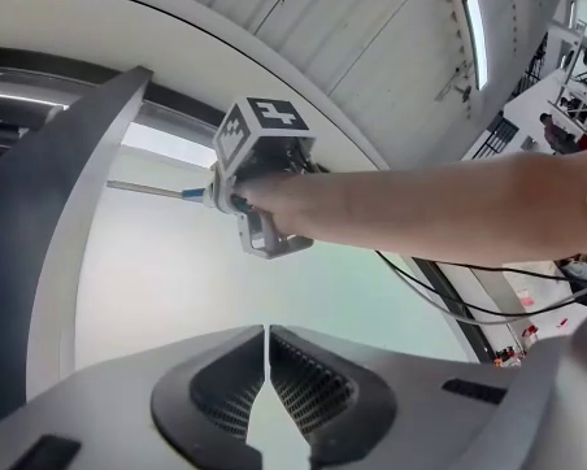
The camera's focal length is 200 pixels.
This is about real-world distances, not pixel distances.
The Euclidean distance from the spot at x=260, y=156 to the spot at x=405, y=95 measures 7 ft.
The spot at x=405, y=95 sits 5 ft from the camera.
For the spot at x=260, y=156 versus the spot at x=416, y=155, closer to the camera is the spot at x=260, y=156.
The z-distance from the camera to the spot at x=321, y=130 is 4 ft.
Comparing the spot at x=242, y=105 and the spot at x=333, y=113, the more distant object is the spot at x=333, y=113.
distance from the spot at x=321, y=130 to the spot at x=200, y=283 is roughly 4 ft
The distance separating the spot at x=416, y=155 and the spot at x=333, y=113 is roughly 6 ft.
